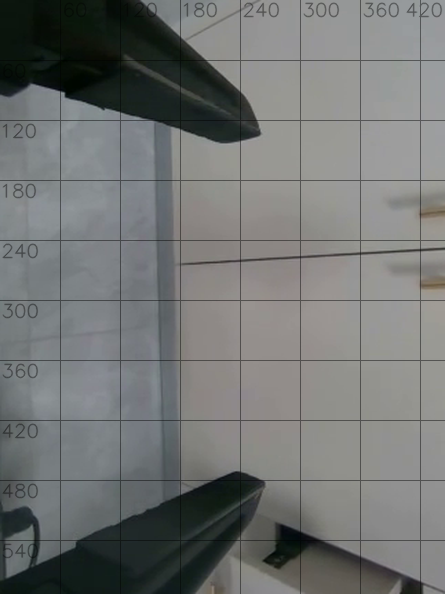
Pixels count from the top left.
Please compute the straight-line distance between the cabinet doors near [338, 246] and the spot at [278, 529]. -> 45.5 centimeters
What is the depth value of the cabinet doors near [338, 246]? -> 61.6 centimeters
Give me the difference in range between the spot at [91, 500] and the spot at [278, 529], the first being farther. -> 14.2 centimeters
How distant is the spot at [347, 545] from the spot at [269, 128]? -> 61.6 centimeters
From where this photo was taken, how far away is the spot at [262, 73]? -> 67.6 centimeters
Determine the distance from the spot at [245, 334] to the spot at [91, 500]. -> 44.8 centimeters
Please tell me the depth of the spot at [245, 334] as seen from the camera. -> 74.1 centimeters
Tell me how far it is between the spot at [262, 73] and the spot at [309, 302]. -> 36.0 centimeters
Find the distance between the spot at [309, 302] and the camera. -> 65.4 centimeters
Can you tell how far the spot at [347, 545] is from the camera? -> 63.7 centimeters
